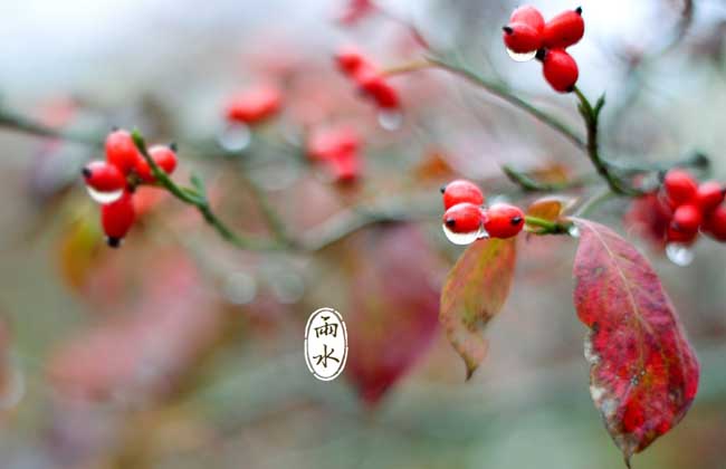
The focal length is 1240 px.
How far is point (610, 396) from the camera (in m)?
0.269
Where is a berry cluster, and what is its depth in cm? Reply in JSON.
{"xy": [123, 181], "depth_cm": 31.0}
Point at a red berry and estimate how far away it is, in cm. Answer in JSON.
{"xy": [117, 219], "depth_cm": 31.4}
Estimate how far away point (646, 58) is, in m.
0.418
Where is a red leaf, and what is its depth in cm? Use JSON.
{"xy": [630, 342], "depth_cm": 27.3}
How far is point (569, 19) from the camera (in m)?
0.276
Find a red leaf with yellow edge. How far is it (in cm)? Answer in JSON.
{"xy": [476, 296], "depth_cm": 28.5}
